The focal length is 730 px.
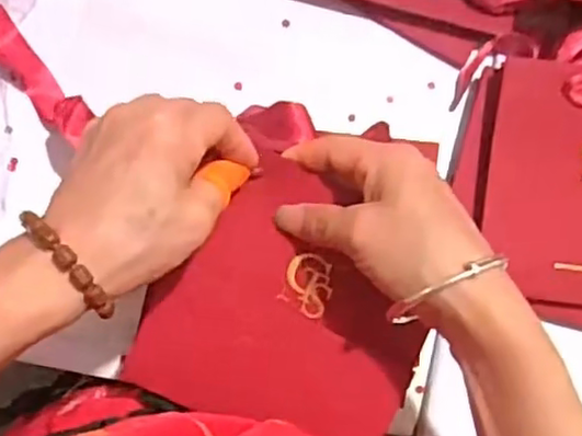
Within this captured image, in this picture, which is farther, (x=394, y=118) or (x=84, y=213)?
(x=394, y=118)

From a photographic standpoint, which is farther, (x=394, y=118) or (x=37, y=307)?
(x=394, y=118)

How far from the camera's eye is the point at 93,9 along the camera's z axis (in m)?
0.472

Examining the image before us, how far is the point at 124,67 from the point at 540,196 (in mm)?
268

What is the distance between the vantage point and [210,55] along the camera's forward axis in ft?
1.546

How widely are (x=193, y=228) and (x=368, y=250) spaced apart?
0.077 meters

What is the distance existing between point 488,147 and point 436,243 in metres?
0.154

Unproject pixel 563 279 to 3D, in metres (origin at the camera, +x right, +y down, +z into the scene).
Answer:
(0.164, 0.038, 0.435)

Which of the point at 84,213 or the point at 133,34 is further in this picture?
the point at 133,34

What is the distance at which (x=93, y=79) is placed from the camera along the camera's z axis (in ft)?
1.515

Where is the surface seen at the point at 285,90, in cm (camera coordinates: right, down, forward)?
(-0.4, -7.8, 46.8)

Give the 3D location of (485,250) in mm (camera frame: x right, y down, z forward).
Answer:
(84, 15, 317)

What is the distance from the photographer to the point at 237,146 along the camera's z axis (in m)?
0.345

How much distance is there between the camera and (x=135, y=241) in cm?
29.2

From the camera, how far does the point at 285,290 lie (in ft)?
1.208

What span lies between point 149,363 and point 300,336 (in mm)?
78

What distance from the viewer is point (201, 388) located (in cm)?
35.7

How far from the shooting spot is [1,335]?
275 mm

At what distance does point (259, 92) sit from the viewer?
0.466 metres

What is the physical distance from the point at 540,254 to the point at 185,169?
24.0cm

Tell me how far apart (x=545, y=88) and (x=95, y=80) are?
271 mm
